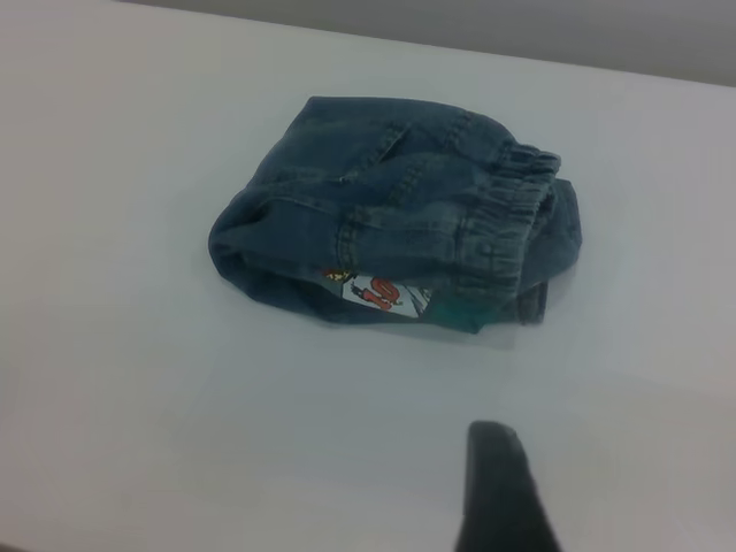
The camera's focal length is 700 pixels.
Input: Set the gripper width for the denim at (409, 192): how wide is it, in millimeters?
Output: About 267 mm.
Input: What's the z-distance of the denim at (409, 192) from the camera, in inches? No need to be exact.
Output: About 20 in.
